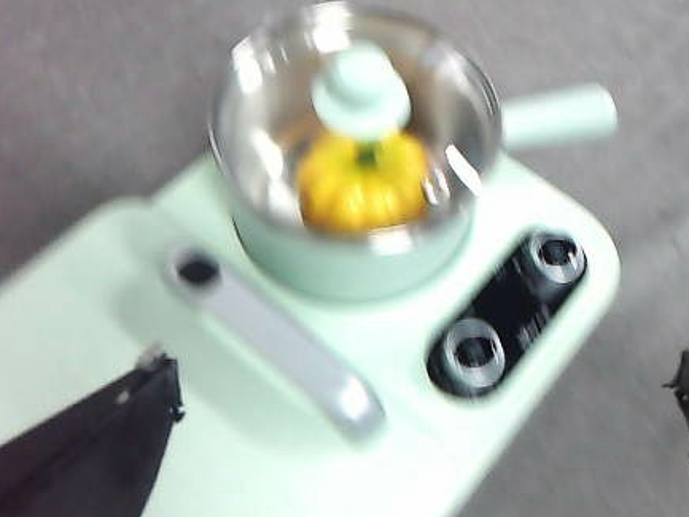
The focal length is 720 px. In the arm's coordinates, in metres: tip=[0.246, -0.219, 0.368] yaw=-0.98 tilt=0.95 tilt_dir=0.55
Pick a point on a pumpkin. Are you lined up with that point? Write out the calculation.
Pumpkin: pixel (362, 182)
Where the gripper would land if lowered straight down: below the picture
Offset right in the picture ≈ -0.029 m
Offset up in the picture ≈ 0.193 m
Picture right, in the arm's axes = (cos(yaw), sin(yaw)) = (cos(-0.98), sin(-0.98)) = (0.557, -0.830)
Picture up, in the arm's axes = (-sin(yaw), cos(yaw)) = (0.830, 0.557)
Move = offset right × picture right + offset up × picture up = -0.029 × (0.557, -0.830) + 0.193 × (0.830, 0.557) = (0.144, 0.132) m
Target = tip + move = (0.246, -0.219) + (0.144, 0.132) = (0.390, -0.087) m
Distance to move = √(0.144² + 0.132²) = 0.195 m
Lined up (within 0.02 m)? 0.195 ≥ 0.02, so no
